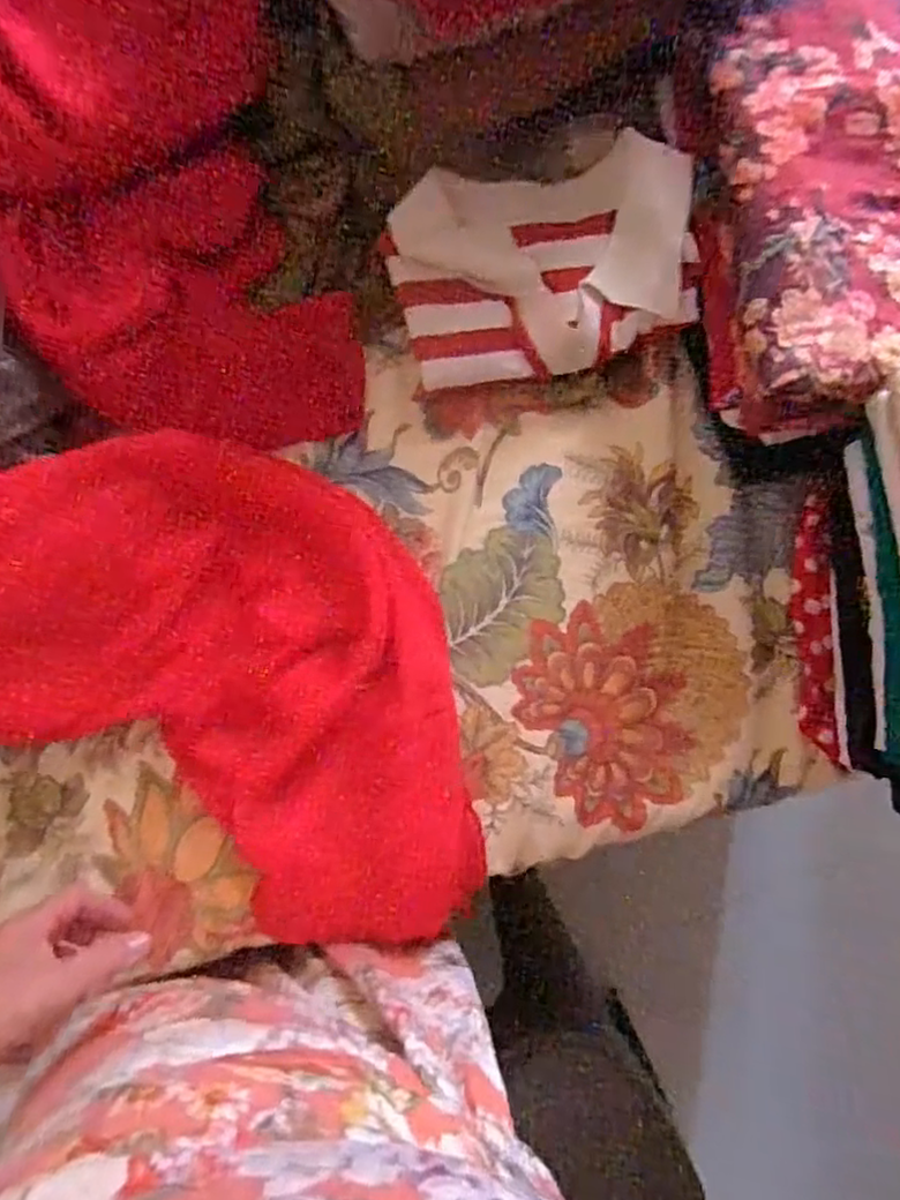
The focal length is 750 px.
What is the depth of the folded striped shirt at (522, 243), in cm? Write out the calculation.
Edges: (388, 276), (690, 214)
Actual size ≈ 23.7 cm
Size in the image = √((690 − 388)² + (276 − 214)²) = 308 px
Depth = focal length × actual size / size in the image = 750 × 23.7 / 308 = 57.7 cm
